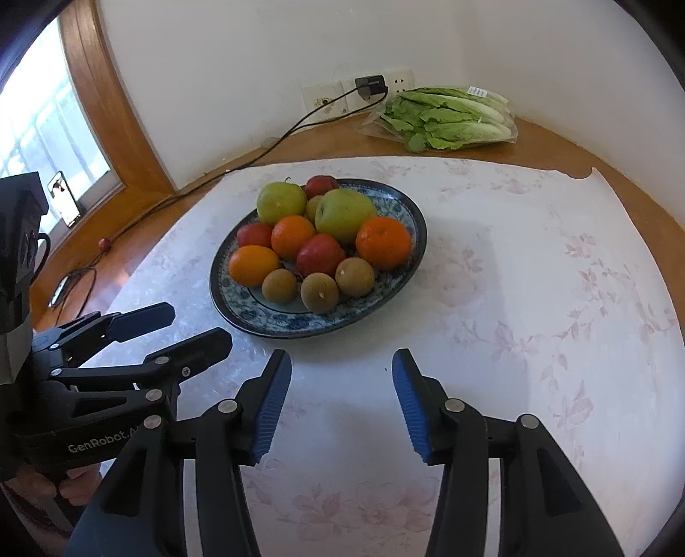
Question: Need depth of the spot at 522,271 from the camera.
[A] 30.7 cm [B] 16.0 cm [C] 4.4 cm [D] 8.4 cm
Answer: B

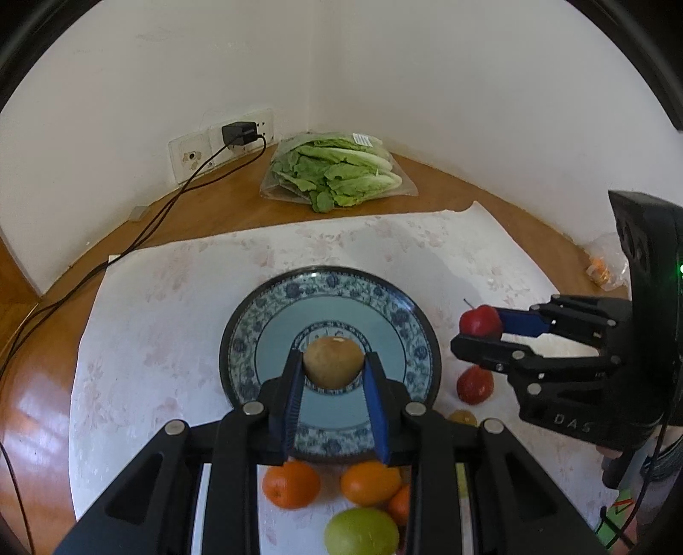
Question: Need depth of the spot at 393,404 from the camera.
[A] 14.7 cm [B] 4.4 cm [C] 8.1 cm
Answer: C

